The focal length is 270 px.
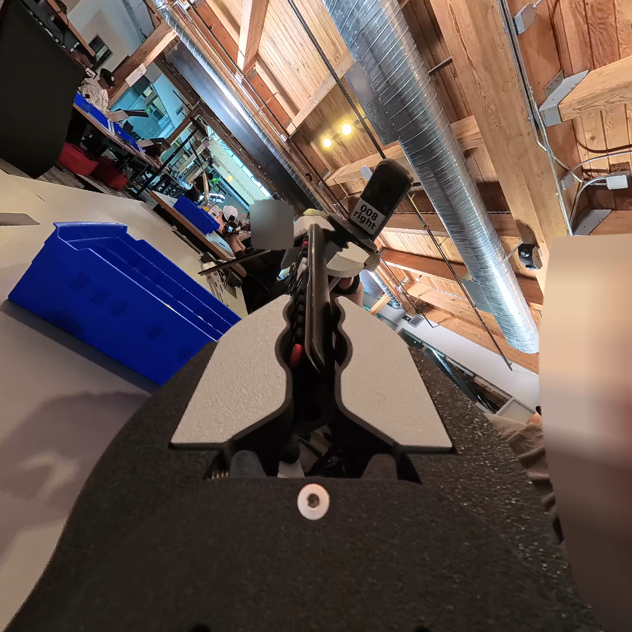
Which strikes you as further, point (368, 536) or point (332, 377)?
point (332, 377)

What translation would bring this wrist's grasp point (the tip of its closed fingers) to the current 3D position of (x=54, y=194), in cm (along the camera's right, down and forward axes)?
(-67.2, -30.5, 53.8)

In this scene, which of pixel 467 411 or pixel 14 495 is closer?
pixel 467 411

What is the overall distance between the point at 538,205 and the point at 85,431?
10.562 ft

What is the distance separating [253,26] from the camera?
3.74 m

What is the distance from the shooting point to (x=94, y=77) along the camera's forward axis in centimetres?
352.9

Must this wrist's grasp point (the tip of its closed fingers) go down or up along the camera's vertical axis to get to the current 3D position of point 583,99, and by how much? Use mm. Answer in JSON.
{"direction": "up", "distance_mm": 1421}

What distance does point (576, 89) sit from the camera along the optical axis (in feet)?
6.00

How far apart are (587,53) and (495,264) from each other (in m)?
1.70

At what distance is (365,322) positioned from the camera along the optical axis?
0.352 feet

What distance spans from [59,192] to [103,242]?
0.52 metres

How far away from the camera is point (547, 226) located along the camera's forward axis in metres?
2.48

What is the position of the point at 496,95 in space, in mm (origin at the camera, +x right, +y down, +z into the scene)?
(1281, -1567, 1885)

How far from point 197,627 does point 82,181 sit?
1750 millimetres

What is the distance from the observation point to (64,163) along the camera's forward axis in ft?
10.91

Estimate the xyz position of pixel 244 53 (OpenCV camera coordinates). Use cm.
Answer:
(-113.6, -416.0, 420.7)

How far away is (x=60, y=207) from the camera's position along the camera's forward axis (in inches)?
25.13

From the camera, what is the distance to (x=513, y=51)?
1.79 metres

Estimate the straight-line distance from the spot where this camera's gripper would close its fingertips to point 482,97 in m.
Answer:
2.70

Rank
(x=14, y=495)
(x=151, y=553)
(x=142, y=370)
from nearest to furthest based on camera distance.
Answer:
1. (x=151, y=553)
2. (x=14, y=495)
3. (x=142, y=370)

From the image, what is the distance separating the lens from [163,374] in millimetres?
360

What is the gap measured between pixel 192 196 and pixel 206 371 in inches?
168.35

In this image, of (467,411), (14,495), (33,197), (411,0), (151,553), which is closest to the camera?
(151,553)

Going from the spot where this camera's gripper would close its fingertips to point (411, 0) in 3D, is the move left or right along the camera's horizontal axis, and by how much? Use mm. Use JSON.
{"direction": "right", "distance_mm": 843}

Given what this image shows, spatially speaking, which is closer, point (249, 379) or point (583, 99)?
point (249, 379)

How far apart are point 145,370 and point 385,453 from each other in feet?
1.25

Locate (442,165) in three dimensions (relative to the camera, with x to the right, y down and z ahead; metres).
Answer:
(1.137, -1.355, 2.381)
